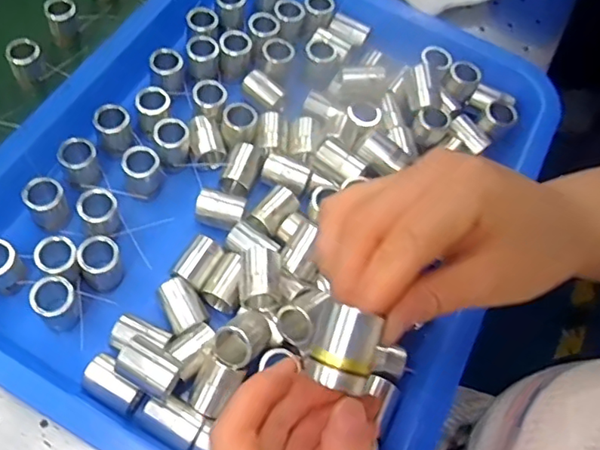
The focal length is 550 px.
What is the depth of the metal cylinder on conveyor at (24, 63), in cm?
40.2
